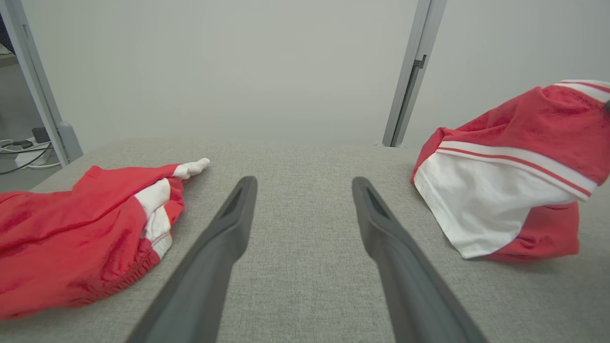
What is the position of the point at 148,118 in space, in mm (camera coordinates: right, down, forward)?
(-458, -155, 726)

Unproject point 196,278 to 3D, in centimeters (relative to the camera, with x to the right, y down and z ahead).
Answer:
(-2.7, 2.7, 6.3)

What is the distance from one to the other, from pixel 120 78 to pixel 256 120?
1.245ft

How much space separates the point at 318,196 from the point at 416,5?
1.855ft

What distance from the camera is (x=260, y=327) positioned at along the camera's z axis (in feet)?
0.577

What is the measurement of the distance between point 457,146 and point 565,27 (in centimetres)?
66.9

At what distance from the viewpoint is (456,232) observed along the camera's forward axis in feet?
0.811

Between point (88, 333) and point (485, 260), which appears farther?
point (485, 260)

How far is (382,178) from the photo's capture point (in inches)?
13.61

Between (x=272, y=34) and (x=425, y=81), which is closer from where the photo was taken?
(x=272, y=34)

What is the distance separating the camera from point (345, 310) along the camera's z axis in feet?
0.619

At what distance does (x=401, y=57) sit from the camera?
2.076 feet

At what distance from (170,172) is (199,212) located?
5.1 cm

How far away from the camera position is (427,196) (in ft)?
0.960

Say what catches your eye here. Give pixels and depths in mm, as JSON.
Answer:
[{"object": "lifted garment", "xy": [511, 168], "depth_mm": 219}]

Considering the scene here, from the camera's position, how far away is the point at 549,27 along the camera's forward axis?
22.86 inches

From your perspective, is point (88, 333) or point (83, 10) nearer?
point (88, 333)

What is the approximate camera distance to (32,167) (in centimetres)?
93.9
